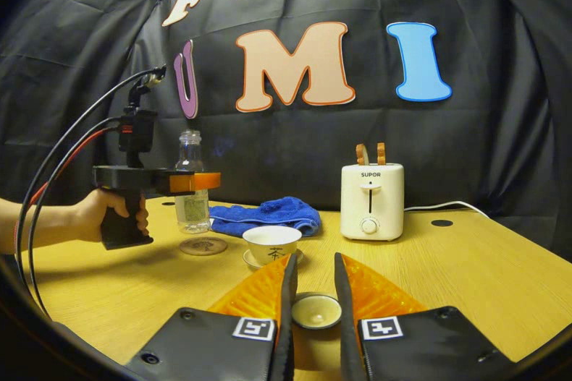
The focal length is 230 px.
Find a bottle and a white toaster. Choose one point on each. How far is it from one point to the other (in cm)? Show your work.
Bottle: pixel (193, 224), depth ≈ 34.8 cm
White toaster: pixel (371, 182), depth ≈ 41.7 cm
Gap across the image ≈ 32.9 cm
Depth gap = 41.7 - 34.8 = 6.9 cm
Total distance = sqrt(gap across the image^2 + depth gap^2) = sqrt(32.9^2 + 6.9^2) = 33.6 cm
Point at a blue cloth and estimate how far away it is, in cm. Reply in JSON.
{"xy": [287, 211], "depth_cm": 52.9}
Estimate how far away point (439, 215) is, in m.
0.563
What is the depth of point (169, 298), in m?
0.187
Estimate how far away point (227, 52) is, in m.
0.724
